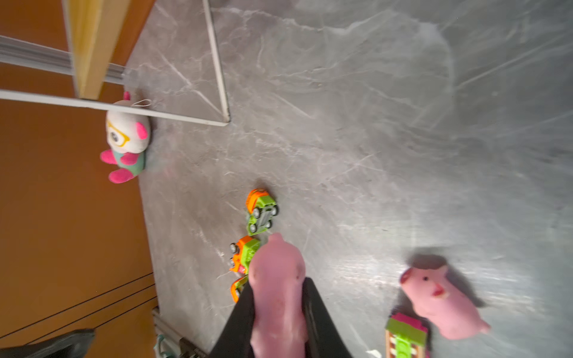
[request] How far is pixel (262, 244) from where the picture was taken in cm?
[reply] 28.1
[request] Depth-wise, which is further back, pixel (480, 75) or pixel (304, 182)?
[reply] pixel (304, 182)
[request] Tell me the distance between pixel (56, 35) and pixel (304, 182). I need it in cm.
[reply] 74.6
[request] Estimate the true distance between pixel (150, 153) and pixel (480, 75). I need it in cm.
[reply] 61.7
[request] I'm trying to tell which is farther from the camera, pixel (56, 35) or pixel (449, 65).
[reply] pixel (56, 35)
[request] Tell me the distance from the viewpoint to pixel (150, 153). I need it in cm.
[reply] 52.8
